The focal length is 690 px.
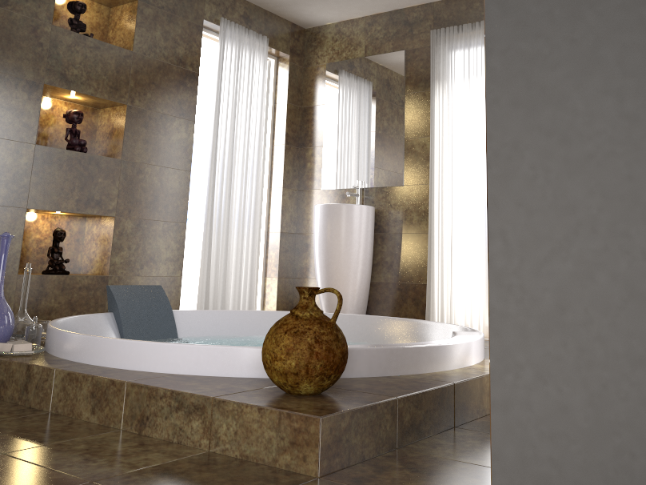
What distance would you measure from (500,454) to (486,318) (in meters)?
4.11

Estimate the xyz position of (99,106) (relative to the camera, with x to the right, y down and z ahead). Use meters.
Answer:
(-1.47, -0.88, 4.50)

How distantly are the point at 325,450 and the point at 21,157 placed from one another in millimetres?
2922

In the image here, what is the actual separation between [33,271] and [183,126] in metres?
1.32

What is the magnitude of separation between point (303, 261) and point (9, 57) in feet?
9.17

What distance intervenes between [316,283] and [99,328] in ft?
8.48

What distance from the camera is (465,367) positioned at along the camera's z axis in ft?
8.26

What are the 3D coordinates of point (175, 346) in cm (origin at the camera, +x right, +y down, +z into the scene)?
(-44, 30, 220)

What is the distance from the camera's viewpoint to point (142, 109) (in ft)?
14.8

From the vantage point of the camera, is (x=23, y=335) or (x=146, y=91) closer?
(x=23, y=335)

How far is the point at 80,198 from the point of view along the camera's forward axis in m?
4.18

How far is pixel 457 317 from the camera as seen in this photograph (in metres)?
4.88

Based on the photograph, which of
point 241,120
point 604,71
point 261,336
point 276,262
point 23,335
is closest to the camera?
point 604,71

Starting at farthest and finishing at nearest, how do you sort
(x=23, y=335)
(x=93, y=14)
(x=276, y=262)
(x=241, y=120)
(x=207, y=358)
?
(x=276, y=262)
(x=241, y=120)
(x=93, y=14)
(x=23, y=335)
(x=207, y=358)

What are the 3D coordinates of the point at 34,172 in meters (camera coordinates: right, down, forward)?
(-1.62, -0.40, 3.94)

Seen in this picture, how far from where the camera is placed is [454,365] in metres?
2.47

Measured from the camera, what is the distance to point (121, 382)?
2047 mm

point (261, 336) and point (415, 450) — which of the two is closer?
point (415, 450)

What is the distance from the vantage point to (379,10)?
17.6 feet

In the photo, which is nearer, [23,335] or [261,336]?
[23,335]

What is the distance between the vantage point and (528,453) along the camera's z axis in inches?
28.6

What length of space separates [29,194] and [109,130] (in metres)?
0.77

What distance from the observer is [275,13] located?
553cm
